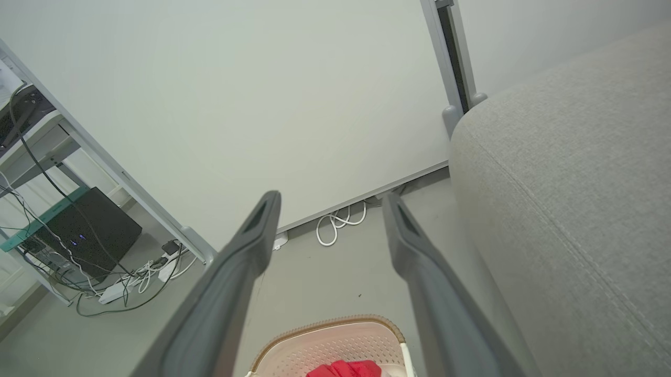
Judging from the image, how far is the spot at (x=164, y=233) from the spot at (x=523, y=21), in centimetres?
203.9 centimetres
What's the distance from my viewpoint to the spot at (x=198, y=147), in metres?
0.750 metres
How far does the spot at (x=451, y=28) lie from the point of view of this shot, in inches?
23.1 inches
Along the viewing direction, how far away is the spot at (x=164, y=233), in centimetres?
168.1 centimetres
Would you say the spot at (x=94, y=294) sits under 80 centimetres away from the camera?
No
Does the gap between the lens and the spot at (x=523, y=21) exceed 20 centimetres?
Yes
